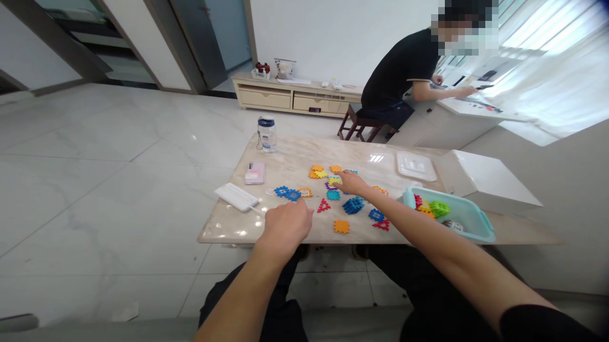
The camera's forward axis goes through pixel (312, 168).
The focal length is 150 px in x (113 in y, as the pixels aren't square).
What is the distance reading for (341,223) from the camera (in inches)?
20.37

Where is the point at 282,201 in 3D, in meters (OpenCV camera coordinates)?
(-0.110, 0.159, 0.549)

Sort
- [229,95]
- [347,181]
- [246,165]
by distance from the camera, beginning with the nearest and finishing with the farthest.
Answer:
[347,181]
[246,165]
[229,95]

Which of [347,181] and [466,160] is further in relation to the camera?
[466,160]

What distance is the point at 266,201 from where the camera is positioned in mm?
537

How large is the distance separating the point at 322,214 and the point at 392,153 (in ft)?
2.15

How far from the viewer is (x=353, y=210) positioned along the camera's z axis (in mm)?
543

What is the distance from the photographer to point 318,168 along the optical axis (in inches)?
27.22

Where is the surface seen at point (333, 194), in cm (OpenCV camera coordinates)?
(8.6, 14.1, 60.4)

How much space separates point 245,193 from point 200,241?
20.4 centimetres

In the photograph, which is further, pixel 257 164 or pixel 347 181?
pixel 257 164

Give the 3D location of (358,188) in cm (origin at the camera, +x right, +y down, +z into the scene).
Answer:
(14.1, 8.3, 45.4)

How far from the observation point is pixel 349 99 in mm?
1824

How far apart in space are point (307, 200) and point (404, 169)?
566 millimetres

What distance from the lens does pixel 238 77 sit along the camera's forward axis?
1495 mm

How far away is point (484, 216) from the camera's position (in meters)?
0.49

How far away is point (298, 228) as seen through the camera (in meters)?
0.25

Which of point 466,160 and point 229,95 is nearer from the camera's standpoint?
point 466,160

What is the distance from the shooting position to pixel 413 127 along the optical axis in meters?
1.15

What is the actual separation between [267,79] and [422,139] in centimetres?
163.1

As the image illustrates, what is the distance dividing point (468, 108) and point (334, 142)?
2.904ft

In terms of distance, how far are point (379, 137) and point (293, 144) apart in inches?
53.31

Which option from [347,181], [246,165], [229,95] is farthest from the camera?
[229,95]
